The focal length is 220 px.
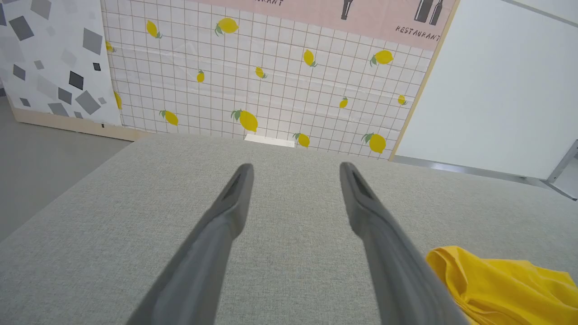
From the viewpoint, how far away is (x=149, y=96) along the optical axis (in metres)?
0.922

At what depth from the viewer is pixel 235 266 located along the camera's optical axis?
0.722ft

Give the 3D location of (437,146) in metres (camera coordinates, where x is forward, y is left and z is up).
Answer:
(1.213, -0.828, 0.043)

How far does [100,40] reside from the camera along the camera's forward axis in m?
0.812

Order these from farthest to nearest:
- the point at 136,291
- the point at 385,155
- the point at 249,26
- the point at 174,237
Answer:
the point at 385,155, the point at 249,26, the point at 174,237, the point at 136,291

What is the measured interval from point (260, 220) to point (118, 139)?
111.6cm

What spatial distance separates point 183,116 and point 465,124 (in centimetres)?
141.9

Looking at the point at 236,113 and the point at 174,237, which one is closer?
the point at 174,237

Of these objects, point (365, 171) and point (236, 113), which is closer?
point (365, 171)

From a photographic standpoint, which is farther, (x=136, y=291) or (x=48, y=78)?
(x=48, y=78)

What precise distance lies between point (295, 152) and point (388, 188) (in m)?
0.188

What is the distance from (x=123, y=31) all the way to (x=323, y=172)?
941mm

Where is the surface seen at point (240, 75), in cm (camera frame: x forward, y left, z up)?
(87.1, 19.6, 31.6)

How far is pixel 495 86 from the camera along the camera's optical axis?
1.050 metres

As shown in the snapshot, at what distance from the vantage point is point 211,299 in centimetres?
6.1

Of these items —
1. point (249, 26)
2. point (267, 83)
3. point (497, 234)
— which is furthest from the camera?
point (267, 83)

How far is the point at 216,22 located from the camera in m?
0.786

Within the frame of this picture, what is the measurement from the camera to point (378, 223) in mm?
71

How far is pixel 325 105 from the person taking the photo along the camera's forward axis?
0.924m

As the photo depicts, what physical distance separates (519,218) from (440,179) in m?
0.139

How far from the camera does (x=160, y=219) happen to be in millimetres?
257

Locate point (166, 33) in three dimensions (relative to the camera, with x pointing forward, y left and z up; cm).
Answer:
(80.4, 45.9, 45.2)

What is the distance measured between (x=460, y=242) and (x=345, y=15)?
78.2cm
